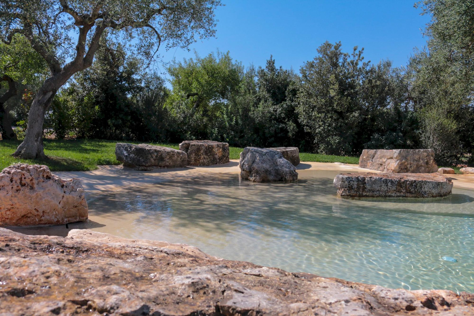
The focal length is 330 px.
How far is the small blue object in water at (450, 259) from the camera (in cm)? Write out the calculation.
Edges: (442, 257), (456, 260)
Actual size ≈ 20.0 cm
Size in the image = √((456 − 442)² + (260 − 257)²) = 14 px
Depth = focal length × actual size / size in the image = 330 × 20.0 / 14 = 471.4 cm
